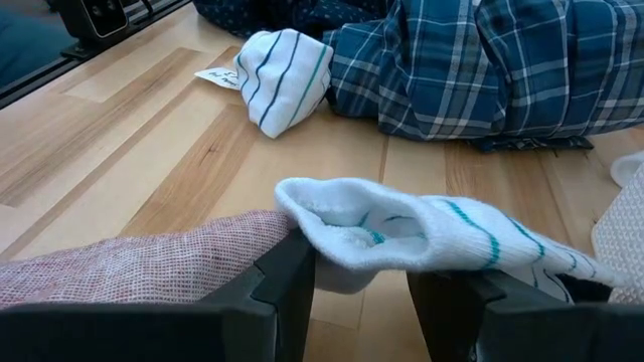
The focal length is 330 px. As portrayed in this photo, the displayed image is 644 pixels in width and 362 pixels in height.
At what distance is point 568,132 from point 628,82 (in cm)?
4.5

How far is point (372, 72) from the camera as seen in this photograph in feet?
0.79

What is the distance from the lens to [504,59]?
212 millimetres

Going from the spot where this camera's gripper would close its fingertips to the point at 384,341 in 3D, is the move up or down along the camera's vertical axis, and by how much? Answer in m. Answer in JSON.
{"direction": "down", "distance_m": 0.054}

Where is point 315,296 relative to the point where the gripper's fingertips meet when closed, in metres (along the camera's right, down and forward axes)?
(-0.016, 0.037, 0.051)

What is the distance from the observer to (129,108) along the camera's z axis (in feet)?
0.82

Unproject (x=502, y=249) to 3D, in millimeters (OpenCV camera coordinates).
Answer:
(38, 14, 69)

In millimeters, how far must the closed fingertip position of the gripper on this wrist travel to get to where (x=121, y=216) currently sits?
144

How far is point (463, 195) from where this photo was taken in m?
0.22

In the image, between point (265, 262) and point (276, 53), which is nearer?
point (265, 262)

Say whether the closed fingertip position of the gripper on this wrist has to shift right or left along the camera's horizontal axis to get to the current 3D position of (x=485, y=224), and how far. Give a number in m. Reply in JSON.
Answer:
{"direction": "right", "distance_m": 0.026}

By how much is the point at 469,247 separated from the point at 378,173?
0.529 feet

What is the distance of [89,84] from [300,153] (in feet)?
0.62

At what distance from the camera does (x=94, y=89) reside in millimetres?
263

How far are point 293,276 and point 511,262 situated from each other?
0.05m

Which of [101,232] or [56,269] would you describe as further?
[101,232]

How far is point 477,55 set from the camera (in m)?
0.21

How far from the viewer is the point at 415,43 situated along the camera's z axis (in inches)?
8.46

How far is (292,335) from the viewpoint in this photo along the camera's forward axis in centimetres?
7.2

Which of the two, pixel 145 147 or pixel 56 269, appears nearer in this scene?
pixel 56 269

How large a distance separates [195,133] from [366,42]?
0.14 meters

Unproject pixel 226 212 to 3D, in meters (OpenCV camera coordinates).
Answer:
(-0.058, 0.017, 0.191)

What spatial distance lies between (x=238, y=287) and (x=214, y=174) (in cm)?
15.9

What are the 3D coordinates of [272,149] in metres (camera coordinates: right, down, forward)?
(-0.038, -0.024, 0.234)

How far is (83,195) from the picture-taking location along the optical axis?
0.621ft

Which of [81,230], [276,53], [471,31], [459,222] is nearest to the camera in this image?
[459,222]

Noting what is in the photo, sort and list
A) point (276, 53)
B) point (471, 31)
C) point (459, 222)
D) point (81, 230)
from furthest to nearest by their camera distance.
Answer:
point (276, 53) → point (471, 31) → point (81, 230) → point (459, 222)
